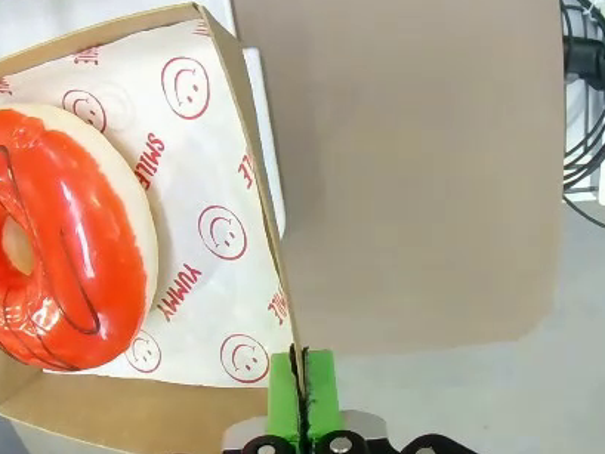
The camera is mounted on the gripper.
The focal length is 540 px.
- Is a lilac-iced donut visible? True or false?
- False
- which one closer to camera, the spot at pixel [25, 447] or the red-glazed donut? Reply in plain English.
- That's the red-glazed donut.
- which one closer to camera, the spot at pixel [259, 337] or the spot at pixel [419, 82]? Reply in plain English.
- The spot at pixel [259, 337] is nearer the lens.
